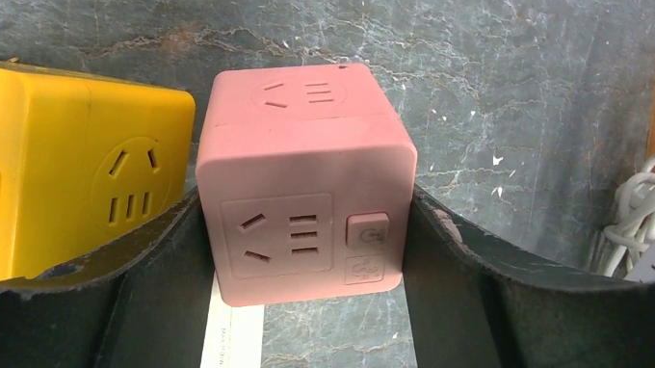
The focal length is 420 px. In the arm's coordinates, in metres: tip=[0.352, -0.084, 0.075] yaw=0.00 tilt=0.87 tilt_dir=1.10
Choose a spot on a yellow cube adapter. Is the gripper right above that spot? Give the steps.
Yellow cube adapter: at (26, 166)
Spot straight below the gripper: (309, 190)
Gap right in the picture: about -0.082 m
Gap up in the picture: about 0.020 m
Picture right, in the arm's axes = (cos(yaw), sin(yaw)) = (cos(0.00), sin(0.00)) = (1.000, 0.000)
Picture up, in the arm's axes = (-sin(yaw), cos(yaw)) = (0.000, 1.000)
Move = gap right * picture right + gap up * picture up = -0.082 * (1.000, 0.000) + 0.020 * (0.000, 1.000) = (-0.082, 0.020) m
Target = tip + move = (0.352, -0.084) + (-0.082, 0.020) = (0.270, -0.064) m
Distance to move = sqrt((-0.082)^2 + 0.020^2) = 0.084 m
Lined up (within 0.02 m)? 0.084 >= 0.02, so no
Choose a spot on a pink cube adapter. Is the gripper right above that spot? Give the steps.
Pink cube adapter: at (304, 146)
Spot straight below the gripper: (309, 190)
Gap right in the picture: about -0.020 m
Gap up in the picture: about 0.022 m
Picture right, in the arm's axes = (cos(yaw), sin(yaw)) = (cos(0.00), sin(0.00)) = (1.000, 0.000)
Picture up, in the arm's axes = (-sin(yaw), cos(yaw)) = (0.000, 1.000)
Move = gap right * picture right + gap up * picture up = -0.020 * (1.000, 0.000) + 0.022 * (0.000, 1.000) = (-0.020, 0.022) m
Target = tip + move = (0.352, -0.084) + (-0.020, 0.022) = (0.332, -0.062) m
Distance to move = sqrt((-0.020)^2 + 0.022^2) = 0.030 m
Lined up (within 0.02 m)? 0.030 >= 0.02, so no
